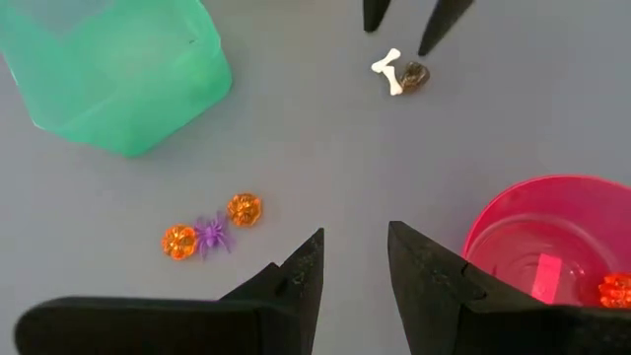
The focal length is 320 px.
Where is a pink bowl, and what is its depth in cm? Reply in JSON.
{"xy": [548, 241], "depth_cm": 19.9}
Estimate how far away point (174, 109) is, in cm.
23.5
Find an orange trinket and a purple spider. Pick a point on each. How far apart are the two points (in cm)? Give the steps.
Orange trinket: pixel (178, 240), depth: about 21.9 cm
Purple spider: pixel (211, 228), depth: about 22.4 cm
Difference across the image: about 2.2 cm
Depth difference = 22.4 - 21.9 = 0.5 cm
Straight-line distance = sqrt(difference across the image^2 + depth difference^2) = sqrt(2.2^2 + 0.5^2) = 2.3 cm
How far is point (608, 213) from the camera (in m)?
0.175
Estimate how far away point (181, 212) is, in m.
0.234
